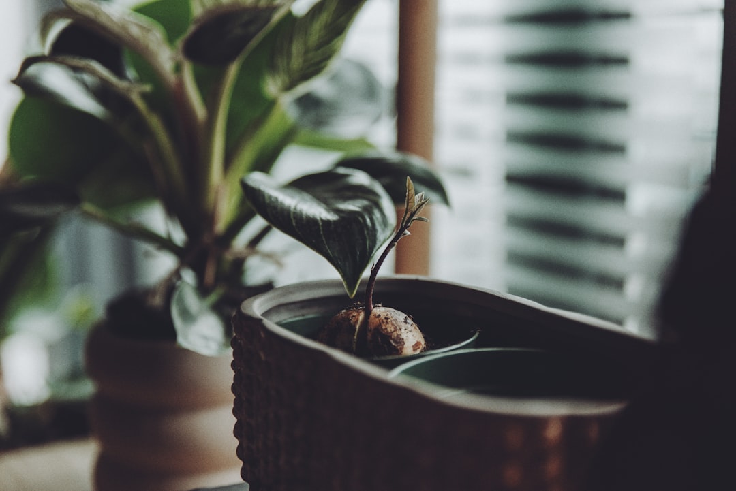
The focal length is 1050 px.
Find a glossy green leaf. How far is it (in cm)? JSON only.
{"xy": [329, 216], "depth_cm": 38.0}
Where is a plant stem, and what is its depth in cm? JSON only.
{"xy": [399, 233], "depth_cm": 34.3}
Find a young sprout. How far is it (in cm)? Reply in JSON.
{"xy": [379, 318], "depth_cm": 35.2}
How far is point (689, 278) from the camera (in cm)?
29.8
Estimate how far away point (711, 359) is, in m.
0.292
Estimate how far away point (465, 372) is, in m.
0.335
